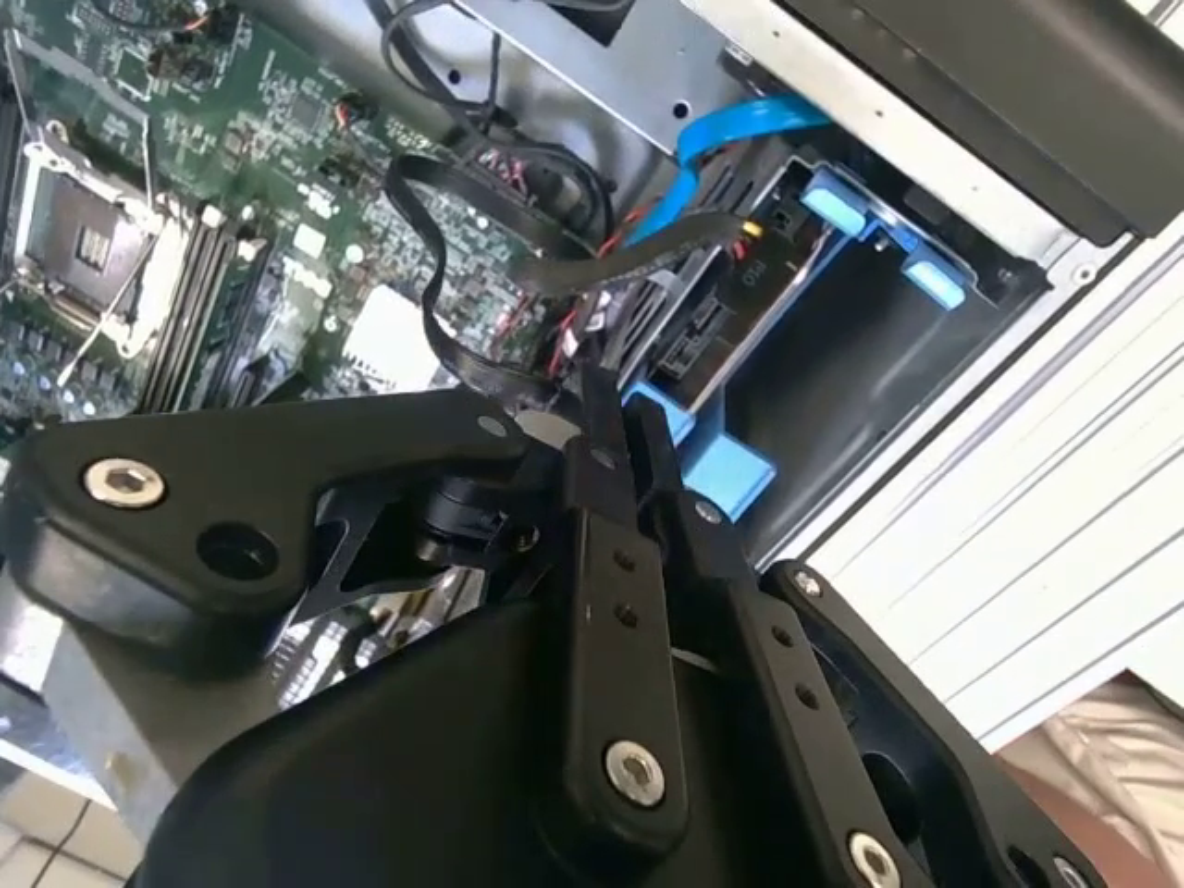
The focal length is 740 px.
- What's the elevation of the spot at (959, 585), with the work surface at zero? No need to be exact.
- 0 millimetres
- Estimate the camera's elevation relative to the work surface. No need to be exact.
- 344 millimetres
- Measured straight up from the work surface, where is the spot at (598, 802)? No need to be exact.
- 307 millimetres
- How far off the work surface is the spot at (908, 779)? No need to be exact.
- 277 millimetres
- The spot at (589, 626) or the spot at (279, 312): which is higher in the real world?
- the spot at (589, 626)
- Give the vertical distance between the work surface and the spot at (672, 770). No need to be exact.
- 300 millimetres
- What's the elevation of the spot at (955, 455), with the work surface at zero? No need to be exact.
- 0 millimetres
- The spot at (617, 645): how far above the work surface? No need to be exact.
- 287 millimetres
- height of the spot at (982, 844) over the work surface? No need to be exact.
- 290 millimetres
